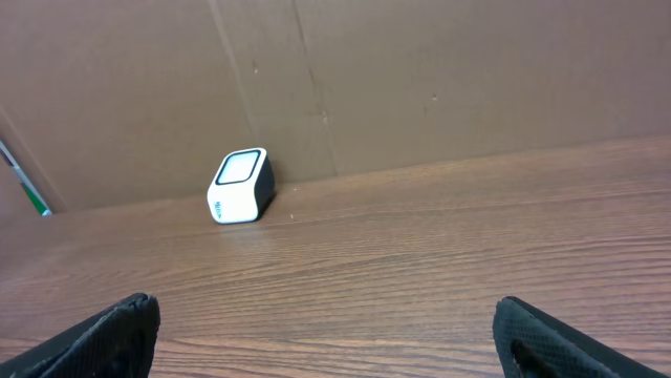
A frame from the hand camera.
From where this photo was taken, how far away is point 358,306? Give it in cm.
Around 34.9 cm.

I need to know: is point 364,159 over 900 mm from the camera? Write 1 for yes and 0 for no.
0

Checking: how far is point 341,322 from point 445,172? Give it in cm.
Just about 34.1 cm.

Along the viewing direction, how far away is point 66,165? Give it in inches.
Point 66,165 sits about 32.4 in away.

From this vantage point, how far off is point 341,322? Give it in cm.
About 33.4 cm.

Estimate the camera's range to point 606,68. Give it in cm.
I'd say 49.4 cm.

